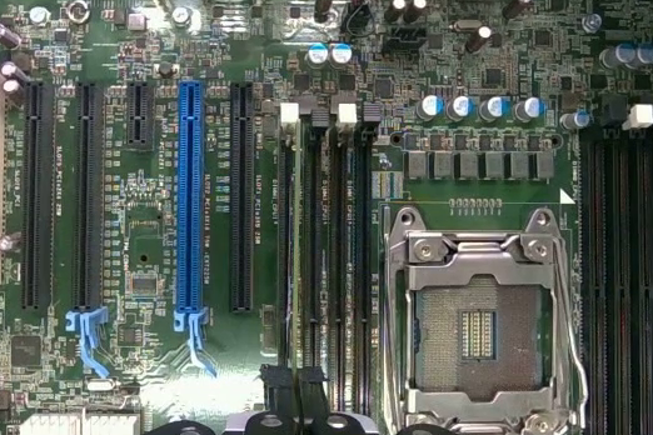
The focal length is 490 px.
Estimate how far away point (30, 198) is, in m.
0.20
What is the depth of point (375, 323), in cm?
19.8
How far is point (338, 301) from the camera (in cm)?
19.8
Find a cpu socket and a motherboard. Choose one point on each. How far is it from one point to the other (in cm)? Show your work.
Cpu socket: at (483, 365), depth ≈ 19.7 cm
Motherboard: at (243, 184), depth ≈ 20.0 cm
Difference across the image ≈ 12.1 cm
Depth difference = 20.0 - 19.7 = 0.3 cm
Straight-line distance = sqrt(difference across the image^2 + depth difference^2) = sqrt(12.1^2 + 0.3^2) = 12.1 cm
